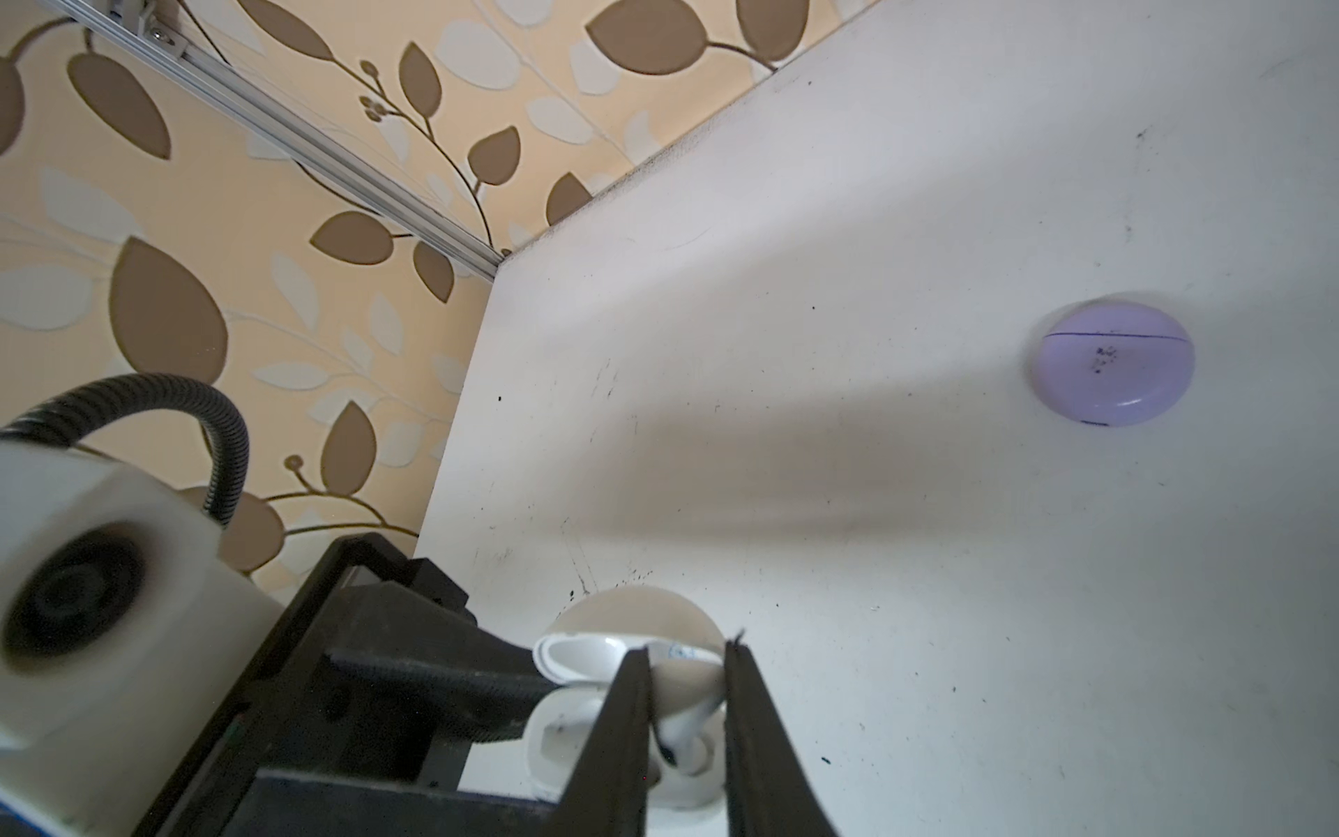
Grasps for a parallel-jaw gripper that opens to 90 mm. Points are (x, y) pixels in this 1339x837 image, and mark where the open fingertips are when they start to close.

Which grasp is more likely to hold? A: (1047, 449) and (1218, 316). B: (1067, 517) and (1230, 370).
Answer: A

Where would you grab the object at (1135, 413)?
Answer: [[1009, 375], [1234, 368]]

